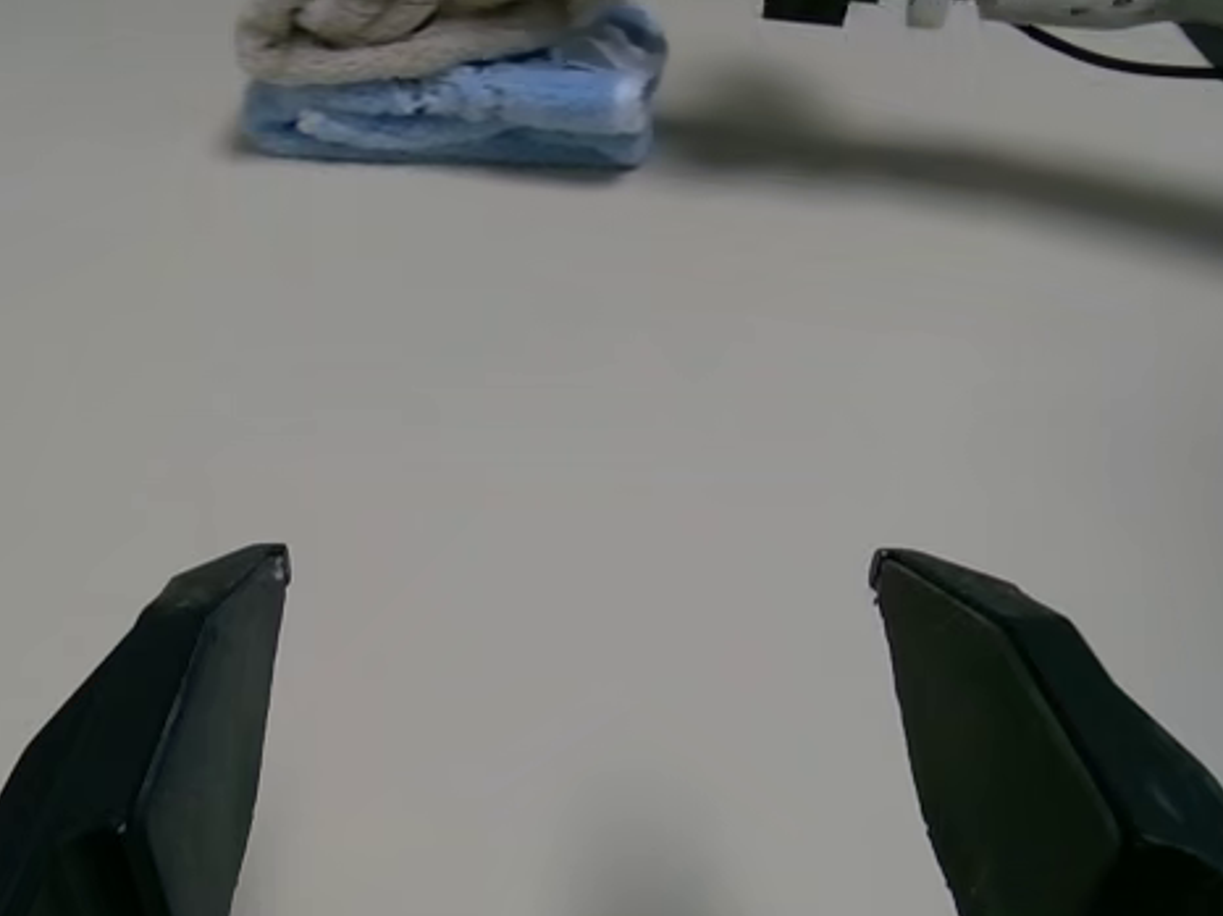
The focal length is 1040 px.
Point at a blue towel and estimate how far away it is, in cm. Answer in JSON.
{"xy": [568, 106], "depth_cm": 40.9}
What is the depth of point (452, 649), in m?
0.239
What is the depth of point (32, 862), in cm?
7.2
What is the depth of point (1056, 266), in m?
0.374
